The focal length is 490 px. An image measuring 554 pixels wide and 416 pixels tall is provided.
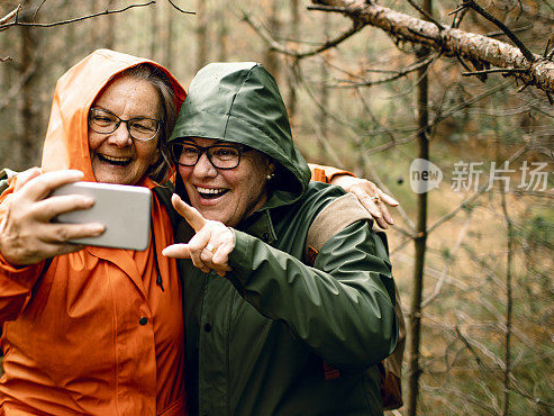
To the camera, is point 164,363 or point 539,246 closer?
point 164,363

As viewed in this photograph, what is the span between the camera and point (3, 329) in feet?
6.20

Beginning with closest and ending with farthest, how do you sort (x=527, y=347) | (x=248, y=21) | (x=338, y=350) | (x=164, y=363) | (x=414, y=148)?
(x=338, y=350) < (x=164, y=363) < (x=248, y=21) < (x=527, y=347) < (x=414, y=148)

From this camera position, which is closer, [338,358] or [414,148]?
[338,358]

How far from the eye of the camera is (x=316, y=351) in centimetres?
162

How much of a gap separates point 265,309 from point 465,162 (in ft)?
13.2

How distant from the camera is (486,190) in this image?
12.3 feet

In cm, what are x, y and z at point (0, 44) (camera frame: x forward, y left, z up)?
(762, 467, 276)

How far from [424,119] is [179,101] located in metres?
1.73

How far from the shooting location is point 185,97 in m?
2.41

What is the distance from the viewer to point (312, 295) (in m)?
1.56

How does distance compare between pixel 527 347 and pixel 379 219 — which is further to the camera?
pixel 527 347

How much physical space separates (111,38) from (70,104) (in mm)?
9065

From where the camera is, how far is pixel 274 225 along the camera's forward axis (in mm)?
2254

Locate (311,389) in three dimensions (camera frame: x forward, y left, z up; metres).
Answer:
(2.04, -0.13, -0.71)

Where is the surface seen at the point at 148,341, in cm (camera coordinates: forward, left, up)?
(188, 50, -51)

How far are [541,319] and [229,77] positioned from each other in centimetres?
422

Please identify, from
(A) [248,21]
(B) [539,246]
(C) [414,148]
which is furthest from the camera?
(C) [414,148]

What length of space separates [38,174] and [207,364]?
40.3 inches

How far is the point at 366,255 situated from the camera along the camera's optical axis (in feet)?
6.09

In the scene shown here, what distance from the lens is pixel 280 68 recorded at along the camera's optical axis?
1285 cm

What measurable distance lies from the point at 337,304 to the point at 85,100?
1.24 m

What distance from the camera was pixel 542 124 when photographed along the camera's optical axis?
4648 millimetres
